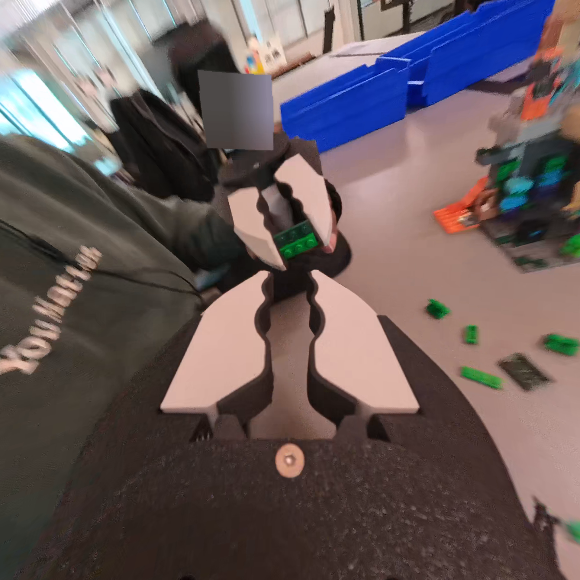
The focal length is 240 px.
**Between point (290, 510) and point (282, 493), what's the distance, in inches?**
Somewhere around 0.1 inches.

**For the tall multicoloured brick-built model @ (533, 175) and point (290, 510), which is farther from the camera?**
the tall multicoloured brick-built model @ (533, 175)

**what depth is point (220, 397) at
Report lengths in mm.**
I'd say 65 millimetres.

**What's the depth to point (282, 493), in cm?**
Around 4.5 centimetres.

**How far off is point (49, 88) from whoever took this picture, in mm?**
Roughly 4271 millimetres.

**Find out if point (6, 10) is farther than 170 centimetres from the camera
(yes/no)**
Yes.

